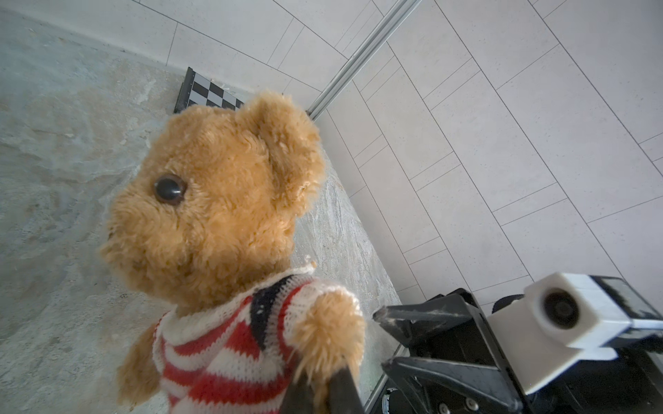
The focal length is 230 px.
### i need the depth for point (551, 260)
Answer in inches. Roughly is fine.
21

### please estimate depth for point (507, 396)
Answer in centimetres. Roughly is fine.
15

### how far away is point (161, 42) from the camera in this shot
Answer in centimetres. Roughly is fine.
45

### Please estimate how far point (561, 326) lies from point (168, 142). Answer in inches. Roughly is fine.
10

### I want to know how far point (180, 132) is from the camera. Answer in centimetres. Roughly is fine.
13

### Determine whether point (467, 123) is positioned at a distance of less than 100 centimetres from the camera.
yes

